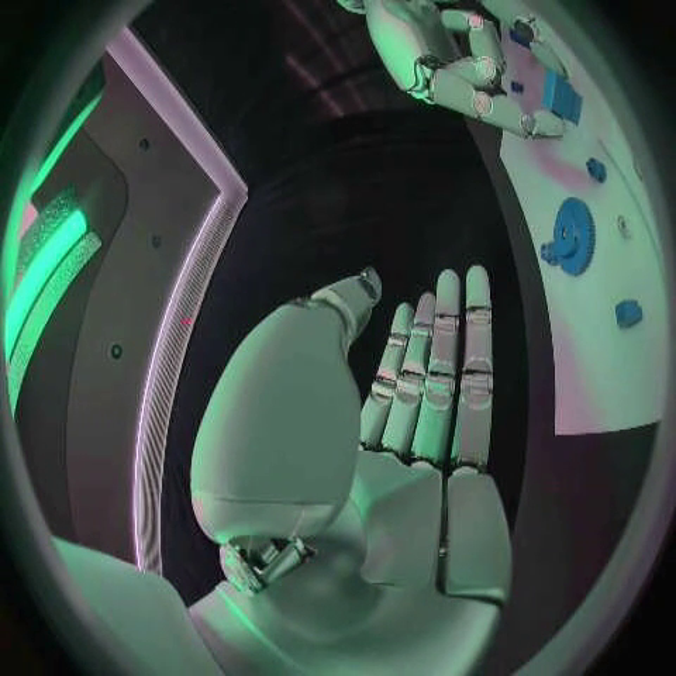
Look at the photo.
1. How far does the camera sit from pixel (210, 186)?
121.6 cm
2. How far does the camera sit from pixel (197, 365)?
99.6 cm
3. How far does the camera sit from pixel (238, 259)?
110.2 cm
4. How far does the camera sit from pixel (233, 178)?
132.3 cm
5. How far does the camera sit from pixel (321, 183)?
94.2 cm
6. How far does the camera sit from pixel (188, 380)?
101.2 cm
